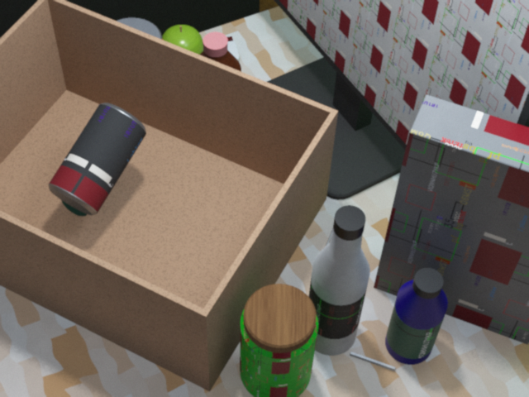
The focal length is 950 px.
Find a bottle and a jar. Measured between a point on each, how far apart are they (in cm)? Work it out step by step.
Bottle: pixel (340, 283), depth ≈ 95.7 cm
Jar: pixel (278, 341), depth ≈ 93.5 cm
Difference in the image plane ≈ 8.4 cm
Depth difference = 95.7 - 93.5 = 2.2 cm
Straight-line distance = √(difference in the image plane² + depth difference²) = √(8.4² + 2.2²) = 8.7 cm
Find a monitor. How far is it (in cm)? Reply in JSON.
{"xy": [404, 69], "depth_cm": 106.4}
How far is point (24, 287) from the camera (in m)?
1.086
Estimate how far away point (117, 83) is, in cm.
122.9
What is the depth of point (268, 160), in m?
1.192
